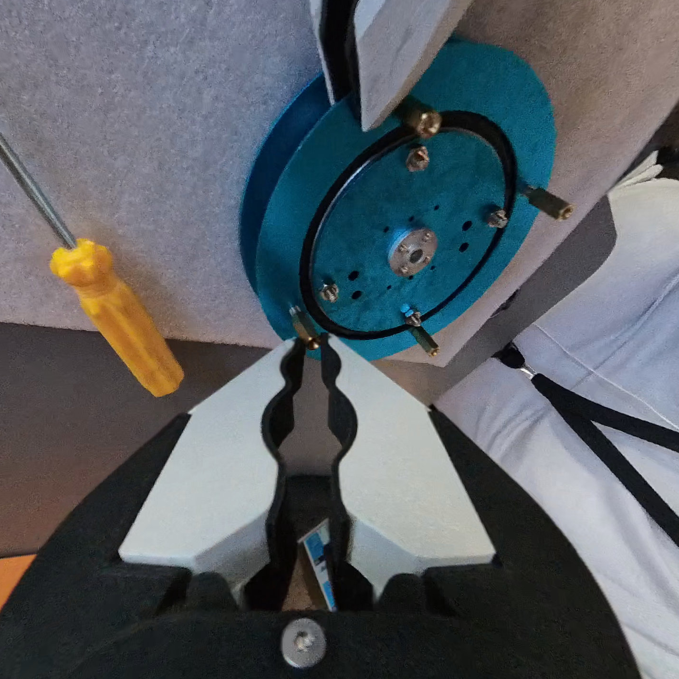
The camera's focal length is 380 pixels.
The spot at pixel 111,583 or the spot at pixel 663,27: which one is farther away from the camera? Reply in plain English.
Of the spot at pixel 111,583 and the spot at pixel 663,27, the one with the larger depth is the spot at pixel 663,27.

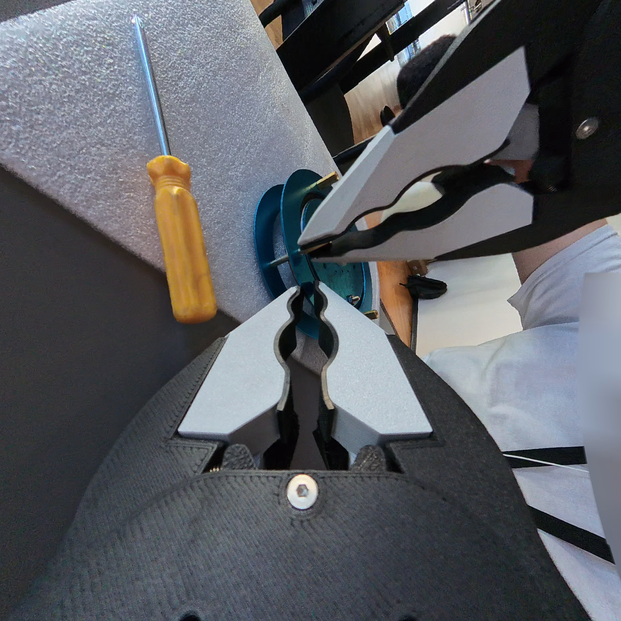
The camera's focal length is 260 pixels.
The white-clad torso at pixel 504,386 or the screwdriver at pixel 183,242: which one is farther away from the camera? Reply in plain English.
Of the white-clad torso at pixel 504,386 and the screwdriver at pixel 183,242, the one with the larger depth is the white-clad torso.

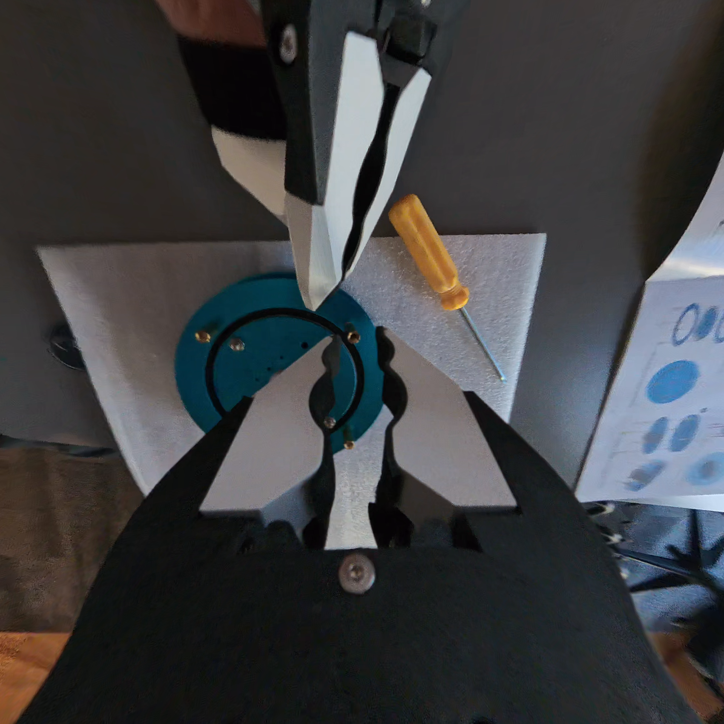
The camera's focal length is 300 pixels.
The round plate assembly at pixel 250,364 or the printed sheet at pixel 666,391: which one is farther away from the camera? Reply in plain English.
Of the round plate assembly at pixel 250,364 and the printed sheet at pixel 666,391, the one with the larger depth is the printed sheet.

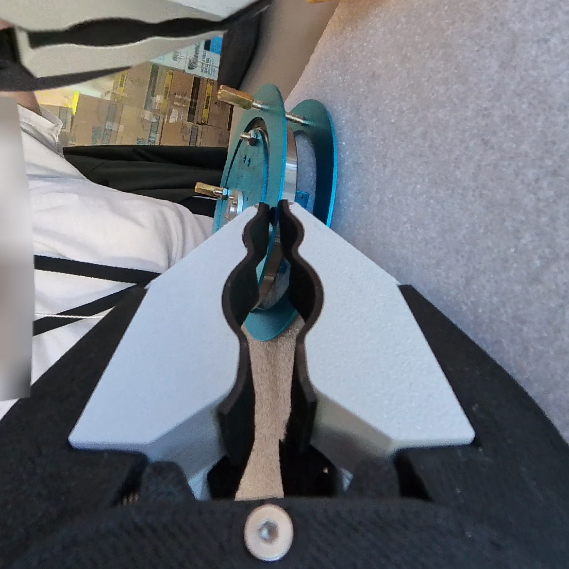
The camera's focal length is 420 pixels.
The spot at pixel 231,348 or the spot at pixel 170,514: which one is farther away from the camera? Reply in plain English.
Of the spot at pixel 231,348 and the spot at pixel 170,514, the one with the larger depth is the spot at pixel 231,348.

